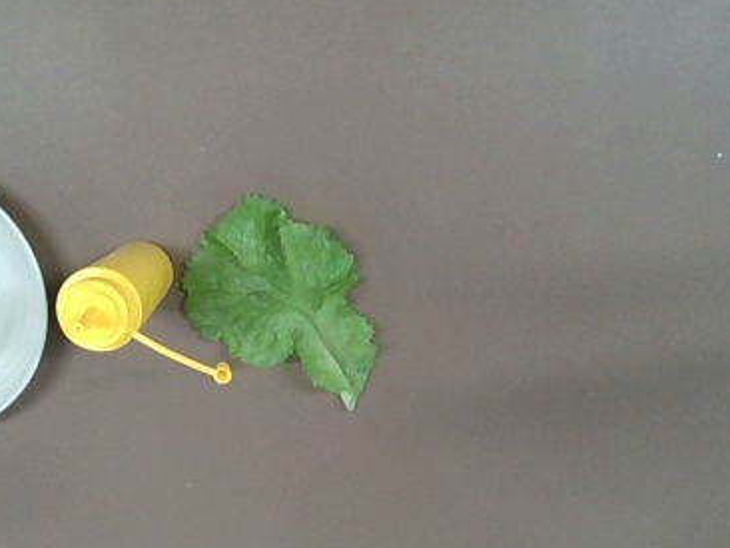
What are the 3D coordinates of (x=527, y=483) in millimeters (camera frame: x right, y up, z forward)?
(125, -163, 605)

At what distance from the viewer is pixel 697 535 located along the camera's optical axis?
24.71 inches

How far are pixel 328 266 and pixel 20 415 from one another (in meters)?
0.26

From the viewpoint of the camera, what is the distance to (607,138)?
56.3 centimetres

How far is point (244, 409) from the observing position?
22.50 inches

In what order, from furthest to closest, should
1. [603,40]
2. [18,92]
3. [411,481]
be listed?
[411,481] → [603,40] → [18,92]

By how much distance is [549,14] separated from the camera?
54.4 centimetres

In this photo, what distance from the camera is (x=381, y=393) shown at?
0.58 m

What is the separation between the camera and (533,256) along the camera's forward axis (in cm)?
57.3

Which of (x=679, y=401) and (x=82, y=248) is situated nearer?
(x=82, y=248)

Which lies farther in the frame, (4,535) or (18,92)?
(4,535)

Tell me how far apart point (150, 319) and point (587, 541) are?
38.4 cm

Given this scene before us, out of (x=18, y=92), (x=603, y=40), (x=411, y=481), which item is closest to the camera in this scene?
(x=18, y=92)

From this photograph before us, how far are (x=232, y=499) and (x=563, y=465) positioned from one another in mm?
258

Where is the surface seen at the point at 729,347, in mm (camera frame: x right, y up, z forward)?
(269, -56, 601)

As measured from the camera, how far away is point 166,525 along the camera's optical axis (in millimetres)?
581

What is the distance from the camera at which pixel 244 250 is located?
1.754 feet

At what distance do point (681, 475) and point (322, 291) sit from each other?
1.047ft

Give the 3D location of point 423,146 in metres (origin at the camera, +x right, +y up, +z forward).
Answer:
(0.039, 0.088, 0.550)

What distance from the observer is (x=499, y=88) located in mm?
549

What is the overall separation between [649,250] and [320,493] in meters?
0.30

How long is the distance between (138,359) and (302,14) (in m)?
0.27

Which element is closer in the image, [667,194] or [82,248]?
[82,248]
